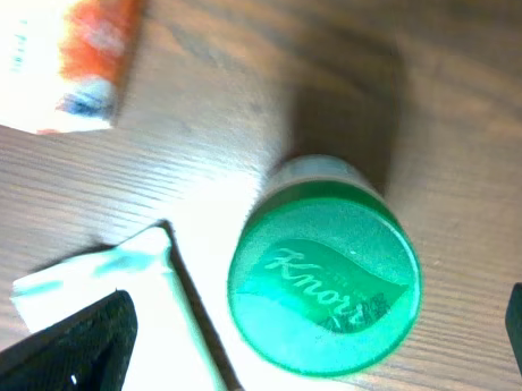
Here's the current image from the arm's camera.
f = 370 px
**Question:** would 0.015 meters of forward travel leave the gripper short of the green lid at (323, 287)
Write 1 for yes and 0 for no.
**Answer:** 1

